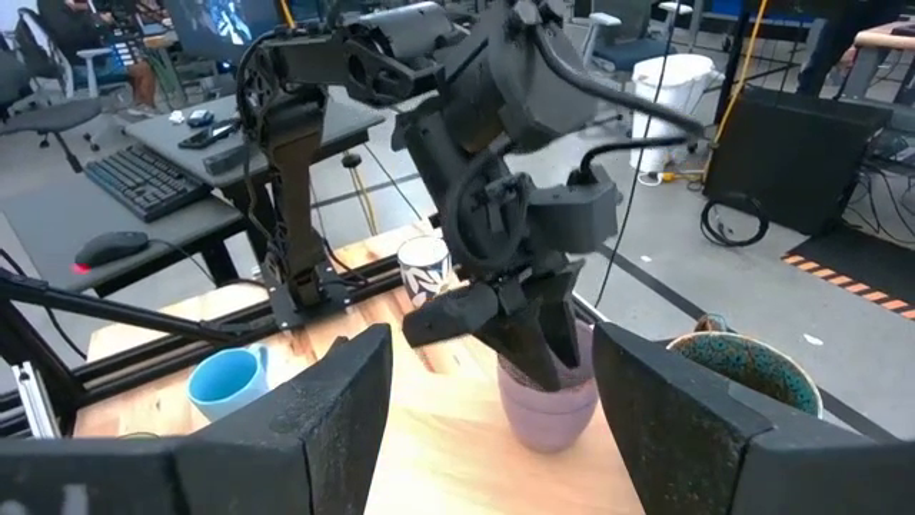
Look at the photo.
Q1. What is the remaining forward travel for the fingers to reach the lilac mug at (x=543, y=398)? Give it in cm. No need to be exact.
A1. Approx. 19cm.

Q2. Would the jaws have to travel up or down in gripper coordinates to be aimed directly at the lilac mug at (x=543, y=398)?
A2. Down.

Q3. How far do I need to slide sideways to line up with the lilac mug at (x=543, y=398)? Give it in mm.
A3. Right by 56mm.

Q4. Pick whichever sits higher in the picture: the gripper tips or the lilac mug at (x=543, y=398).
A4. The gripper tips.

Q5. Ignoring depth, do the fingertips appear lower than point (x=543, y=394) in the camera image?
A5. No.

